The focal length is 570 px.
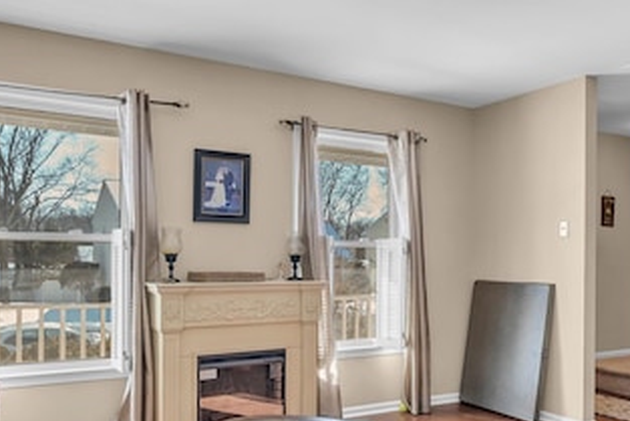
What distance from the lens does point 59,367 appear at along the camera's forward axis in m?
3.32

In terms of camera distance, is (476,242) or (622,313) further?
(622,313)

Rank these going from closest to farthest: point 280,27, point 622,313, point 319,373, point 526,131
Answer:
point 280,27 < point 319,373 < point 526,131 < point 622,313

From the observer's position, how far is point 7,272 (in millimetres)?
3265

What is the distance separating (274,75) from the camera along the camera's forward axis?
13.6ft

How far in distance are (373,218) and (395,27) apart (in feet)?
5.64

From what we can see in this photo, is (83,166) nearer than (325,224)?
Yes

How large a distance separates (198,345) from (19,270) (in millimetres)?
1131

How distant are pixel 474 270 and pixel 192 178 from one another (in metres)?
2.60

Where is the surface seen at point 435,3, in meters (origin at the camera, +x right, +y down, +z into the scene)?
(0.61, -1.04, 3.04)

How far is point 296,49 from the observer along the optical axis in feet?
12.1

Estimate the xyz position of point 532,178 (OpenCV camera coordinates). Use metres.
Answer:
(1.68, -0.23, 4.56)

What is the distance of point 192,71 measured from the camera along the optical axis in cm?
382

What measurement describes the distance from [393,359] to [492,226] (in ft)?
4.58

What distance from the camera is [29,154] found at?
3.38m

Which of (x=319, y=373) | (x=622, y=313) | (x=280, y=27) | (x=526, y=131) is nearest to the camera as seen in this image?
(x=280, y=27)

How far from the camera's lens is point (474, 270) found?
4981mm

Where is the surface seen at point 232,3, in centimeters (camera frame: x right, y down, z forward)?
(-43, -105, 303)

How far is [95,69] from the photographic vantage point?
3.51m

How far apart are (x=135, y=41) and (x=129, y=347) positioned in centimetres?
186

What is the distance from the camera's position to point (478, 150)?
16.7ft

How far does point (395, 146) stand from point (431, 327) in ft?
5.02

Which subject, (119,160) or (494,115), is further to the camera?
(494,115)
